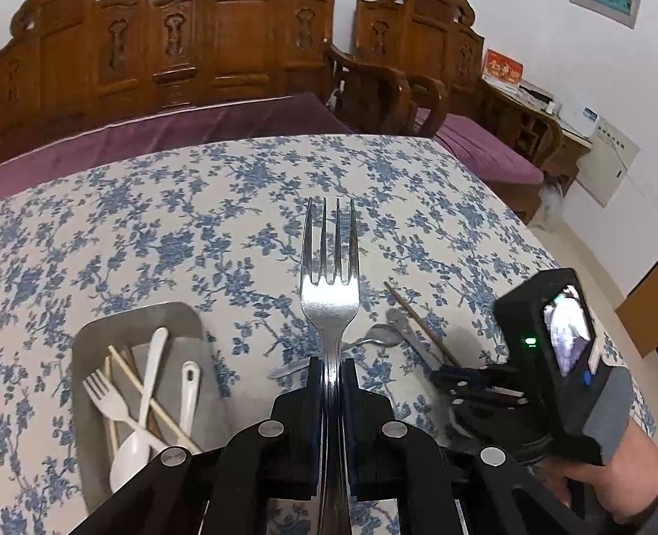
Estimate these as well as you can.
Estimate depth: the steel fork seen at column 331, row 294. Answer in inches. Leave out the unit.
5.7

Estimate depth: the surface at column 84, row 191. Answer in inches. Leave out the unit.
16.2

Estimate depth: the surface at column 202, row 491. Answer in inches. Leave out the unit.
2.4

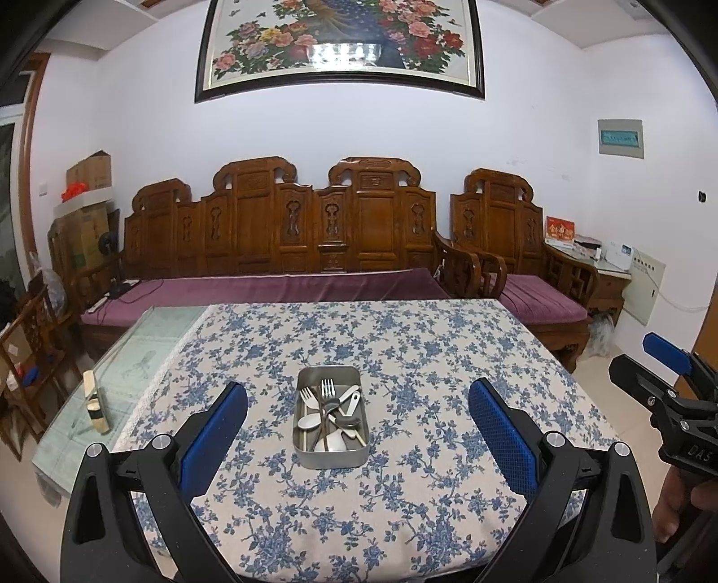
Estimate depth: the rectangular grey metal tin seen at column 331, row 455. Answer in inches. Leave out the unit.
14.8

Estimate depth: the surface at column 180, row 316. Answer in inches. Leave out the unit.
32.6

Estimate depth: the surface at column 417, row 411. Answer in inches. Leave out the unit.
20.1

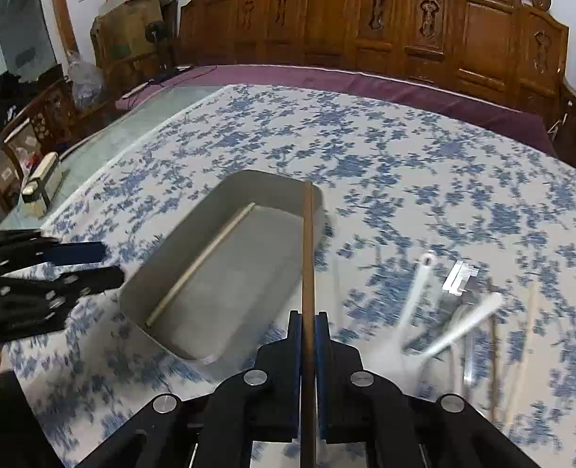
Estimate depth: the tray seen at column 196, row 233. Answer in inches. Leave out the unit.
12.2

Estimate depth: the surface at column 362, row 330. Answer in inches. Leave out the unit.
9.5

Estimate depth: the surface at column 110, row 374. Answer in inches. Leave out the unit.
9.1

